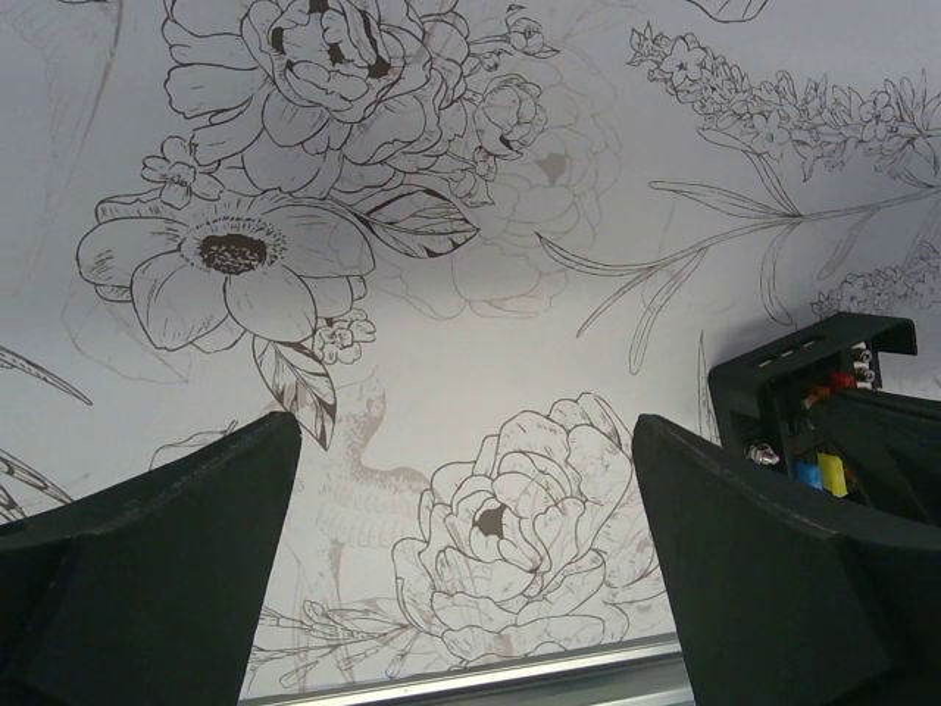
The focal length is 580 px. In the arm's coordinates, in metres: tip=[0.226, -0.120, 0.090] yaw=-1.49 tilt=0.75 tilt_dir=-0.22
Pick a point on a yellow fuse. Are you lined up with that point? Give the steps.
Yellow fuse: pixel (831, 464)
Spot straight below the gripper: (398, 365)
Offset right in the picture ≈ 0.192 m
Offset up in the picture ≈ -0.051 m
Picture right, in the arm's axes = (cos(yaw), sin(yaw)) = (cos(-1.49), sin(-1.49)) = (0.081, -0.997)
Picture up, in the arm's axes = (-sin(yaw), cos(yaw)) = (0.997, 0.081)
Move = offset right · picture right + offset up · picture up = 0.192 · (0.081, -0.997) + (-0.051) · (0.997, 0.081) = (-0.035, -0.196) m
Goal = tip + move = (0.226, -0.120) + (-0.035, -0.196) = (0.191, -0.316) m
Distance to move = √((-0.035)² + (-0.196)²) = 0.199 m
Lined up (within 0.02 m)? 0.199 ≥ 0.02, so no
